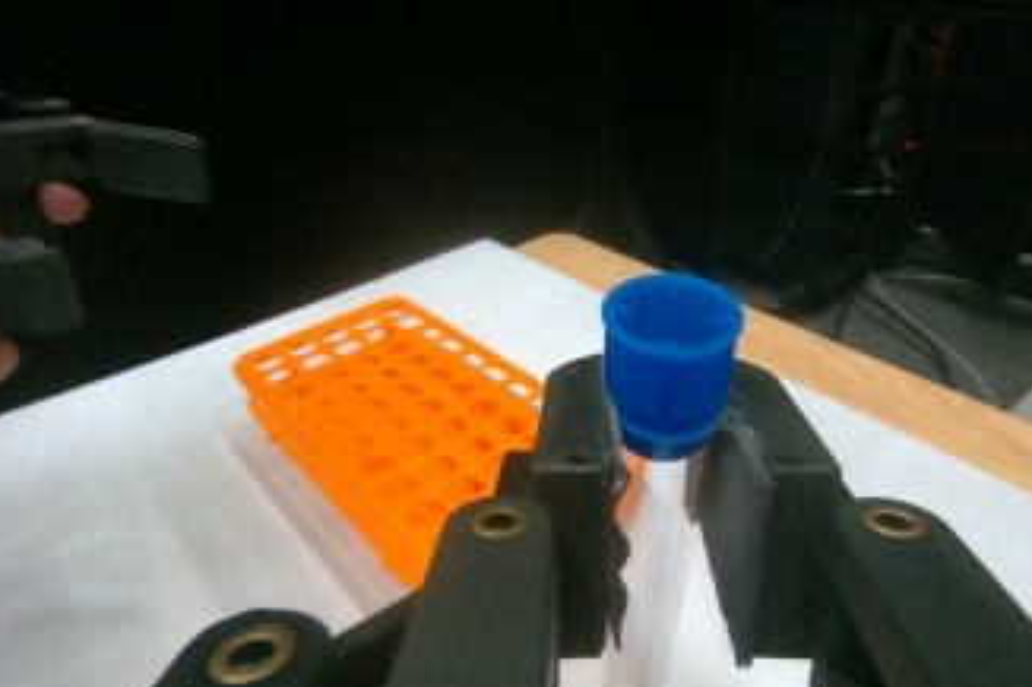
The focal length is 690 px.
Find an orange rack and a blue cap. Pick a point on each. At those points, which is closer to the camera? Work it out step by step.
Orange rack: pixel (394, 406), depth ≈ 38.4 cm
Blue cap: pixel (669, 311), depth ≈ 7.1 cm
Compare the depths: 7.1 < 38.4
Closer: blue cap
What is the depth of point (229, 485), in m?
0.40
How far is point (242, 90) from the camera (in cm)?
100.7
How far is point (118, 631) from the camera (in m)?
0.32
